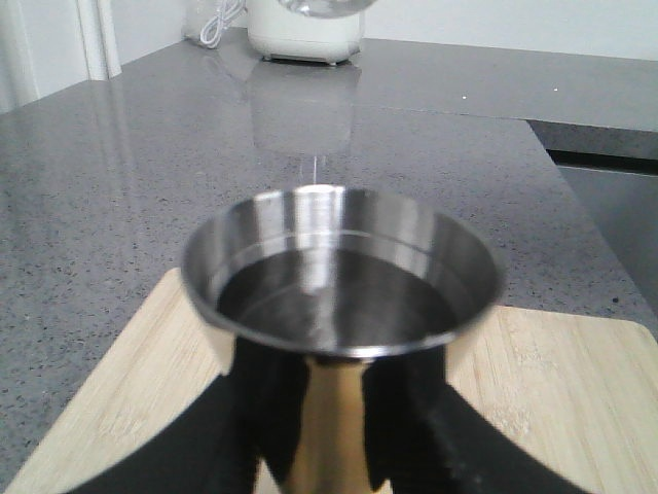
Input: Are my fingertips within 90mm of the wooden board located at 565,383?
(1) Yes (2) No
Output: 2
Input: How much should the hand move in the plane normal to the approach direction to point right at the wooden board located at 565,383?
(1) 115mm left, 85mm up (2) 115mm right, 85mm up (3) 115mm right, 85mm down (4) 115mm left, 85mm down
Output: 3
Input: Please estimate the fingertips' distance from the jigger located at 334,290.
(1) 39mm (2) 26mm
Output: 2
